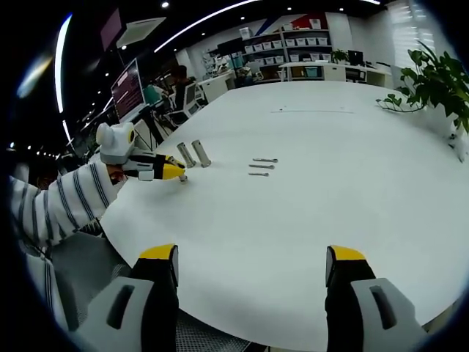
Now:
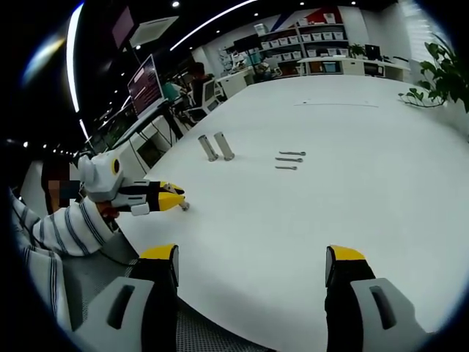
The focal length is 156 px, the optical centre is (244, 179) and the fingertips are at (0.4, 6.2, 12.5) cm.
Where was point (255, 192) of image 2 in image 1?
[229, 198]
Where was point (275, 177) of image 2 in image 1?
[249, 183]
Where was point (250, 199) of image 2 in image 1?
[225, 205]
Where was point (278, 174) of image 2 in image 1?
[251, 180]
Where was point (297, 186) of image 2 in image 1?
[269, 191]
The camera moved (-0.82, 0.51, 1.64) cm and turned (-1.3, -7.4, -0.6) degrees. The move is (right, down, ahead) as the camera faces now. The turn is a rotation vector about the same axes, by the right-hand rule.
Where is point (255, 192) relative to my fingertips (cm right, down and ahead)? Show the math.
In image 1: (229, 198)
Lens distortion: small
With the camera's turn undone = (229, 198) rotated by (1.3, 7.4, 0.6) degrees = (249, 194)
Disparity in x = 249 - 255 = -6 px, too small to triangulate
Depth by eye ≈ 24.9 cm
Right of the camera = (x - centre x) × depth / focal length = (255 - 244) × 24.9 / 156 = 1.8 cm
Down from the camera = (y - centre y) × depth / focal length = (192 - 179) × 24.9 / 156 = 2.1 cm
Offset = (right, down, depth) - fingertips = (1.8, 2.1, 24.9) - (0.4, 6.2, 12.5) = (1.4, -4.1, 12.4) cm
Between the fingers? no
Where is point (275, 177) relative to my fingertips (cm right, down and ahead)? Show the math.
In image 1: (249, 183)
Lens distortion: small
With the camera's turn undone = (249, 183) rotated by (1.3, 7.4, 0.6) degrees = (269, 180)
Disparity in x = 269 - 275 = -6 px, too small to triangulate
Depth by eye ≈ 25.6 cm
Right of the camera ≈ 5.3 cm
Down from the camera ≈ -0.3 cm
Offset = (right, down, depth) - fingertips = (5.3, -0.3, 25.6) - (0.4, 6.2, 12.5) = (4.9, -6.5, 13.1) cm
Between the fingers? no
